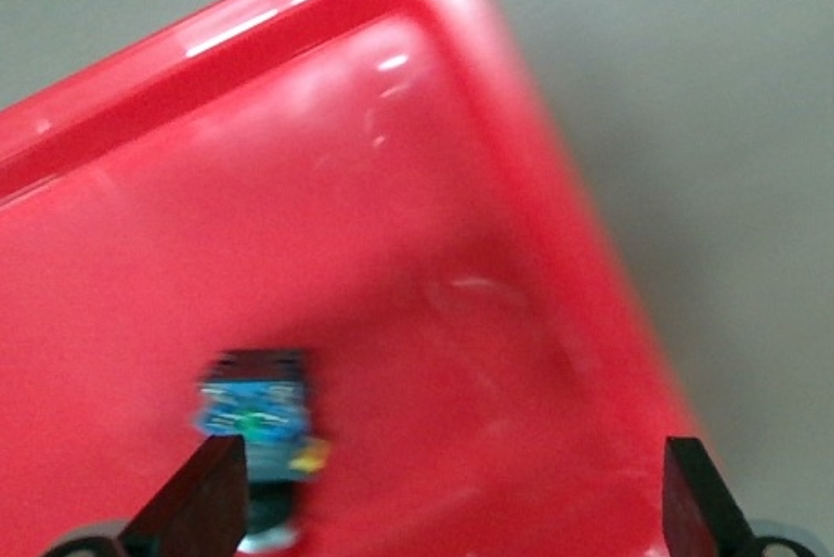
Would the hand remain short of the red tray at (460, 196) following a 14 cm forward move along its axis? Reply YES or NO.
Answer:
NO
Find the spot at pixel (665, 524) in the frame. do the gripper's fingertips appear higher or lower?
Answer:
higher
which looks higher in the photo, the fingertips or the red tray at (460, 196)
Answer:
the red tray at (460, 196)
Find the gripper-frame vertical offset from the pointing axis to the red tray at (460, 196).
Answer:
up: 4.8 cm
